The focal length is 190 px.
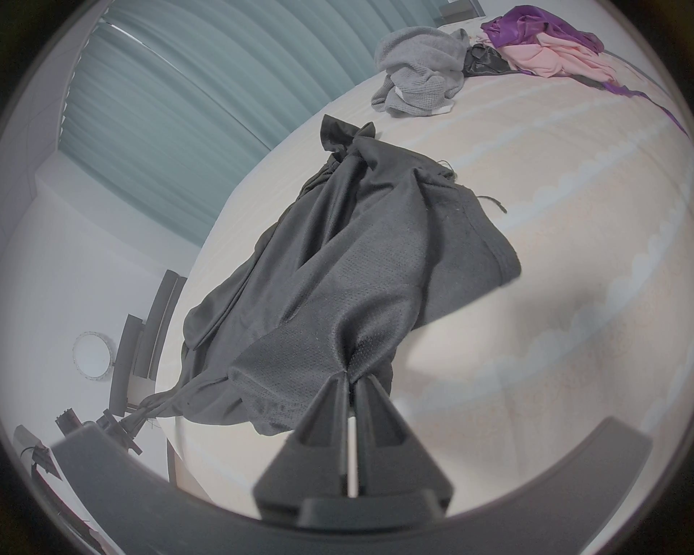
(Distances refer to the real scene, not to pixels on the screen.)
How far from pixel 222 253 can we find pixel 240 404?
416 mm

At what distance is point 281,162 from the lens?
548 millimetres

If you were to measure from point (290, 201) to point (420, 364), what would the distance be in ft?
0.991

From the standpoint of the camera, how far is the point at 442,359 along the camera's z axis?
0.086 m

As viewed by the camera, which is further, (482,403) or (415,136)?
(415,136)

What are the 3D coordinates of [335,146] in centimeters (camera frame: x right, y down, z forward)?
(-1.6, -19.1, 23.8)

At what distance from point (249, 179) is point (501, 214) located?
1.134 metres

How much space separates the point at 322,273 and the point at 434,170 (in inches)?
4.66

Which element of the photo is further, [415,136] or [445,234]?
[415,136]

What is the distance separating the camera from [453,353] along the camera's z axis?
8.4 cm

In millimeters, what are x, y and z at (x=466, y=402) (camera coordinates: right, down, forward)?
(57, 59, 69)

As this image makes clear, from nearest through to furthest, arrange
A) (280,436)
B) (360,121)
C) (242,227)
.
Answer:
1. (280,436)
2. (360,121)
3. (242,227)

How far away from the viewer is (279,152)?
0.725 metres

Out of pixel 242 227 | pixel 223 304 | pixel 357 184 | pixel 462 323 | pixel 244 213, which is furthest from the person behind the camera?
pixel 244 213

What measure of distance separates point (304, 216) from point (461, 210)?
0.175m

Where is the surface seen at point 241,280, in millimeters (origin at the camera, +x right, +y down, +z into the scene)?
(-153, 4, 250)

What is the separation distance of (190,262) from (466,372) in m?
2.692

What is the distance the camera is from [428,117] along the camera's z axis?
188 mm

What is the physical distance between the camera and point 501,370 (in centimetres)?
6.7

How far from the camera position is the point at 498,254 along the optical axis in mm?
84

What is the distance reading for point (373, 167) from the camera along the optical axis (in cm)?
16.4

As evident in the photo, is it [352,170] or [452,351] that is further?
[352,170]

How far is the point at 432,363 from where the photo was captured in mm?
88
